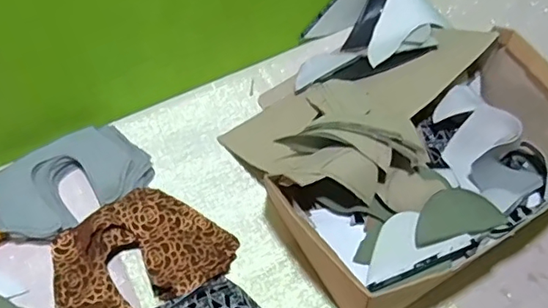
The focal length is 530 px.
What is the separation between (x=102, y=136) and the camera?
638mm

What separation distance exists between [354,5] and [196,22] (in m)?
0.223

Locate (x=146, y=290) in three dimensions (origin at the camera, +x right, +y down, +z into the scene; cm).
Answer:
(-13.4, 14.3, 57.0)

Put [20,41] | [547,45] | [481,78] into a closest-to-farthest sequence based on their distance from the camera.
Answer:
[20,41], [481,78], [547,45]

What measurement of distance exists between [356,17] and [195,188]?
0.335 metres

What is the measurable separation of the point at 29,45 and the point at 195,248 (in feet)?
0.877

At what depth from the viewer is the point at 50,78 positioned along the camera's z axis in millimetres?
591

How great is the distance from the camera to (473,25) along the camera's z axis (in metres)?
0.841

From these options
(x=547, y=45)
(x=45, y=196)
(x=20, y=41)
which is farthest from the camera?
(x=547, y=45)

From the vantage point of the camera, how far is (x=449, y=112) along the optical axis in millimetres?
598

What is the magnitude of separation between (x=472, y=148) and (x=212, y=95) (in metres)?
0.338

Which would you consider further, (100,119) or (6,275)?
(100,119)

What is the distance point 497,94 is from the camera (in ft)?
2.183

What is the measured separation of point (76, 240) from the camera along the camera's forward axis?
1.857 ft

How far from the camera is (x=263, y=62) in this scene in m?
0.754

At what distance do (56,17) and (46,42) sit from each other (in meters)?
0.028

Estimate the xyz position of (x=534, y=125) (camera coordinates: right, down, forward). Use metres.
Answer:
(0.310, -0.034, 0.624)

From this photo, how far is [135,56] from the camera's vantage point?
0.648 meters

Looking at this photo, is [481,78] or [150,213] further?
[481,78]

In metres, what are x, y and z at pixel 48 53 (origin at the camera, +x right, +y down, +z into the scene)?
(-0.236, -0.106, 0.571)

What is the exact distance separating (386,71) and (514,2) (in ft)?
1.067

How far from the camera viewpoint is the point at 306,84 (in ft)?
2.290

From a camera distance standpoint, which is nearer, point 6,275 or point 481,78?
point 6,275
